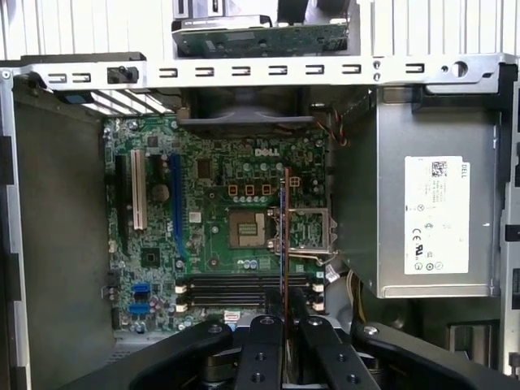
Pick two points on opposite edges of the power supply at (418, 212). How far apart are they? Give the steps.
True size ≈ 12.5 cm
Edge pixels: (411, 297), (428, 107)
Size in pixels = √((428 - 411)² + (297 - 107)²) = 191 px
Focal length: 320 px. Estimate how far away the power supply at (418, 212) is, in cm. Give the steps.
Depth = focal length · true size / size in pixels = 320 · 12.5 / 191 = 20.9 cm
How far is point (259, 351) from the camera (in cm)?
9.2
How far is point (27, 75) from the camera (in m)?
0.202
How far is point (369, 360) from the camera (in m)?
0.100
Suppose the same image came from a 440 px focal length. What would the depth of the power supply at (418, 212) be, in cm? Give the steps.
Depth = focal length · true size / size in pixels = 440 · 12.5 / 191 = 28.8 cm
